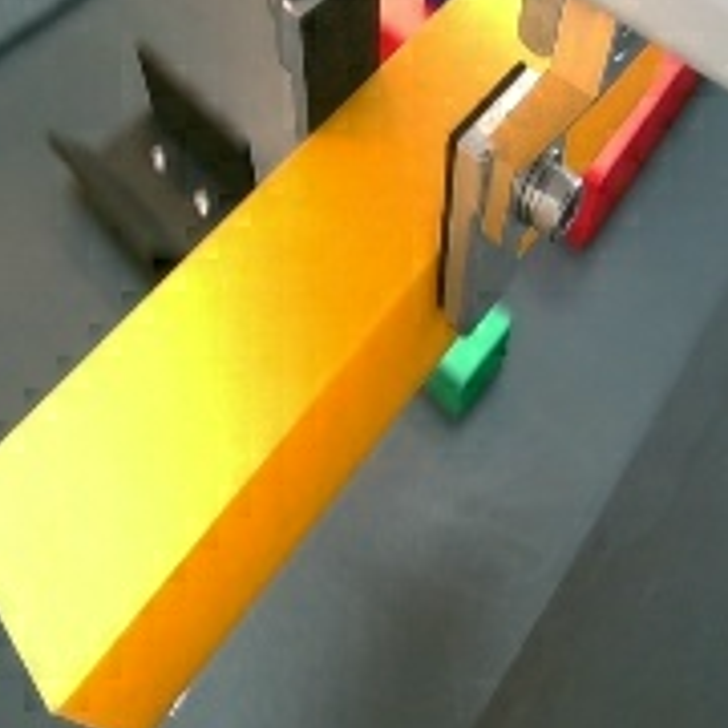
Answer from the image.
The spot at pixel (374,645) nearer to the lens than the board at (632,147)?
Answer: yes
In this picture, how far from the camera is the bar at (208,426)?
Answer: I'd estimate 12.7 cm.
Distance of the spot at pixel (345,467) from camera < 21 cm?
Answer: yes
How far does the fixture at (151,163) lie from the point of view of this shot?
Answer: 46.3 cm.
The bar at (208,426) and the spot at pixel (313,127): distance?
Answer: That's roughly 6.9 cm.
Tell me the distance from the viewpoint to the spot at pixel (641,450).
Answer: Approximately 35.6 cm.
